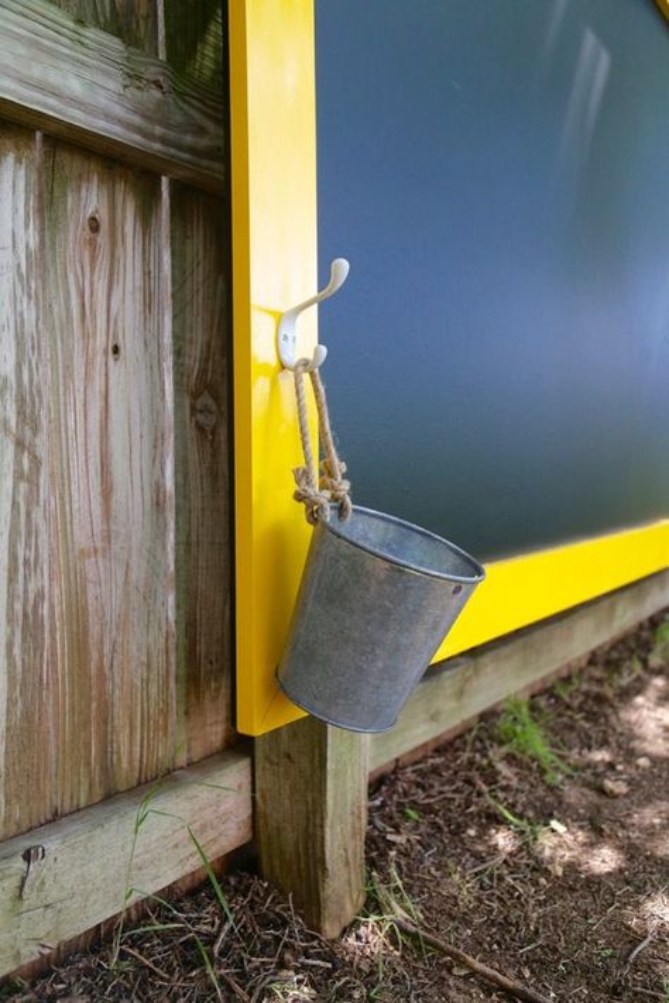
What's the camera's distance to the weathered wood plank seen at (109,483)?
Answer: 0.910 metres.
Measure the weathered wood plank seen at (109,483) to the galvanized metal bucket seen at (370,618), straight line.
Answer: 0.264 metres.
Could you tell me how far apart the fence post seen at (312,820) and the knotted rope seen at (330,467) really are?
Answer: 0.378 metres.
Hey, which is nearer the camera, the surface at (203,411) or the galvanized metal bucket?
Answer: The galvanized metal bucket.
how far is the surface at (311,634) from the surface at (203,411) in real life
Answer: 0.257 metres.
